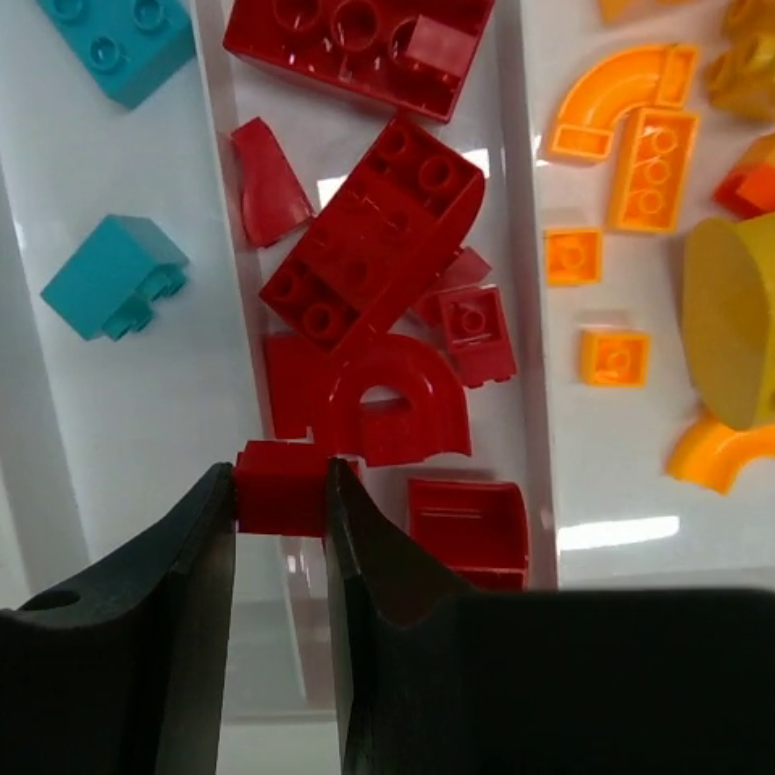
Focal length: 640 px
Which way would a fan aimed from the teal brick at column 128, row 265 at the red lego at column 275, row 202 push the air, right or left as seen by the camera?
Right.
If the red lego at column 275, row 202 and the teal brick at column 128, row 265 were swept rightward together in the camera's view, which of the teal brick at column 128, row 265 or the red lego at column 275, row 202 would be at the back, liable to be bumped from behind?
The teal brick.
